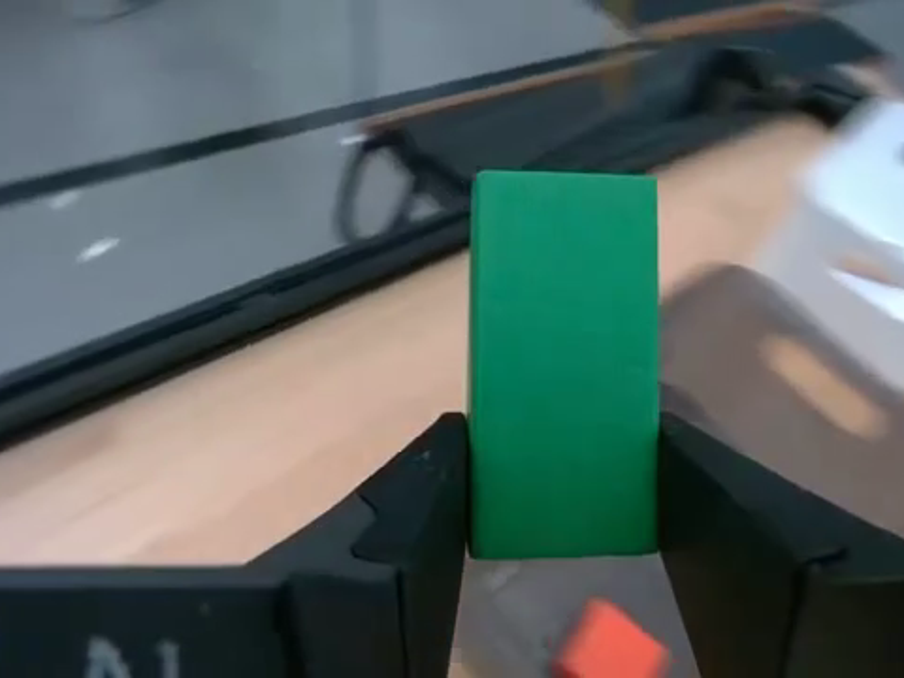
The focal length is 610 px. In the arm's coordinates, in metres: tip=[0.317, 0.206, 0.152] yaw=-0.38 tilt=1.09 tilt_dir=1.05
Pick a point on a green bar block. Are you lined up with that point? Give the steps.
Green bar block: at (562, 358)
Where the gripper would land, going straight down: (553, 451)
Gap right in the picture ~ -0.007 m
Gap up in the picture ~ 0.001 m
Picture right, in the arm's axes = (cos(yaw), sin(yaw)) = (cos(-0.38), sin(-0.38)) = (0.929, -0.371)
Picture up, in the arm's axes = (-sin(yaw), cos(yaw)) = (0.371, 0.929)
Move = gap right * picture right + gap up * picture up = -0.007 * (0.929, -0.371) + 0.001 * (0.371, 0.929) = (-0.006, 0.004) m
Goal = tip + move = (0.317, 0.206) + (-0.006, 0.004) = (0.311, 0.210) m
Length of the move = sqrt((-0.006)**2 + 0.004**2) = 0.007 m
Lined up (within 0.02 m)? 0.007 < 0.02, so yes
